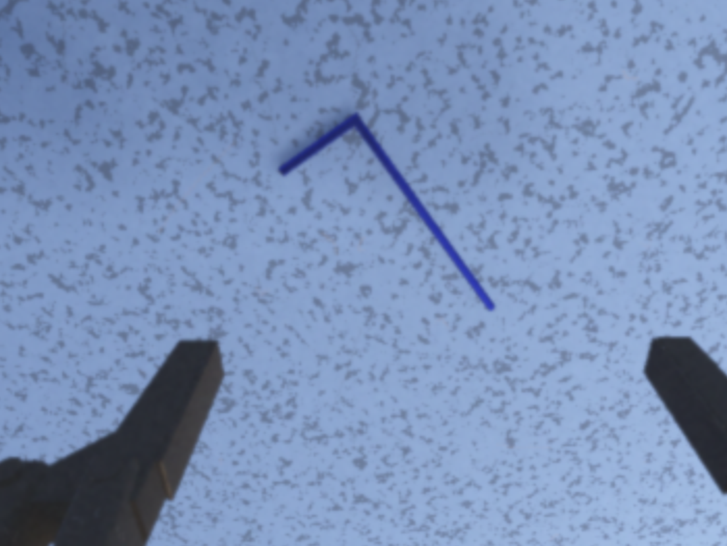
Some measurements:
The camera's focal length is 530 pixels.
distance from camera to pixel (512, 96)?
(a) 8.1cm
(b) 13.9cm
(b) 13.9cm
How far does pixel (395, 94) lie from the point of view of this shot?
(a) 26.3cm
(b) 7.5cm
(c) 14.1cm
(c) 14.1cm
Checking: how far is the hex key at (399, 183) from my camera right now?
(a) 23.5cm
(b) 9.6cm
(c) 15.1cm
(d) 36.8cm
(c) 15.1cm
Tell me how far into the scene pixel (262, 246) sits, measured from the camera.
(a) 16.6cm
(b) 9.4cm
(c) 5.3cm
(a) 16.6cm
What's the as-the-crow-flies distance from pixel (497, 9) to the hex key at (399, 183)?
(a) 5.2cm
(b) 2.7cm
(a) 5.2cm
